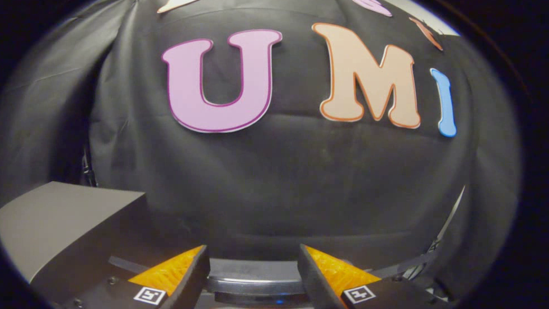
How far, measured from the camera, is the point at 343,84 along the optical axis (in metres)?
0.35

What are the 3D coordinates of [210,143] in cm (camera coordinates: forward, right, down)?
(42.6, -15.3, -3.5)

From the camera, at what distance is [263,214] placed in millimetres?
455

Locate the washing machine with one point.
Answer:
(259,305)

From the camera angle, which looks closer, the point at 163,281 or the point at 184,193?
the point at 163,281

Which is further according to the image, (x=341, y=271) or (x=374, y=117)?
(x=374, y=117)

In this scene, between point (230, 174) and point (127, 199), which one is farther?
point (230, 174)

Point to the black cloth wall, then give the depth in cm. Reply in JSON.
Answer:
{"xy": [287, 182], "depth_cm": 43.4}

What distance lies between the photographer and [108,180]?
0.41 m

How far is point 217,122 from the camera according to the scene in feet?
1.33

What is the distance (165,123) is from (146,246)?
35.1 centimetres

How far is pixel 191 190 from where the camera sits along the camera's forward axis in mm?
454

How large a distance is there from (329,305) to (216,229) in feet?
1.60

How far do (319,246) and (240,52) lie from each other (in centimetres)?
62.2

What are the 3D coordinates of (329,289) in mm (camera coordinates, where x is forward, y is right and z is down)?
(69, 33, 81)

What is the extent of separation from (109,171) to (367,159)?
0.76 metres

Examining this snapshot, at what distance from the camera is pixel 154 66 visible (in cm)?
37.4

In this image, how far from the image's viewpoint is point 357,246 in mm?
474

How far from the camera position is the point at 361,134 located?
1.305ft
